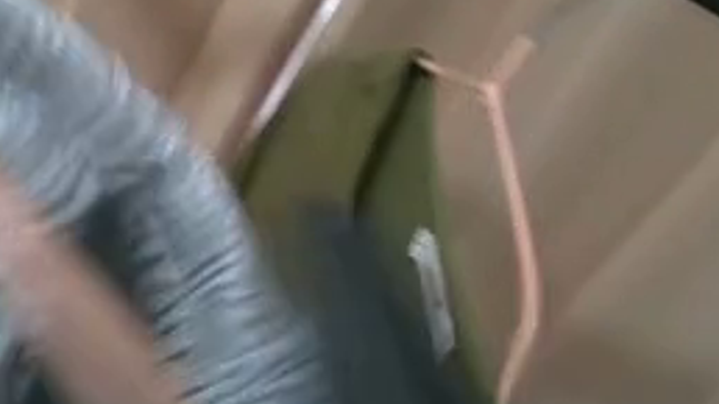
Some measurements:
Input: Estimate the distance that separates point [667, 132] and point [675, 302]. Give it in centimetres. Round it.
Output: Around 11 centimetres.
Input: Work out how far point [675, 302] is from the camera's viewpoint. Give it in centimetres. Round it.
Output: That's 62 centimetres.
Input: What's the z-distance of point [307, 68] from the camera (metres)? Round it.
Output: Somewhere near 0.67 metres.
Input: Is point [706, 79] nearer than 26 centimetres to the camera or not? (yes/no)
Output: No.
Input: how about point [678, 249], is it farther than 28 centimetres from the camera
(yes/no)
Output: Yes.
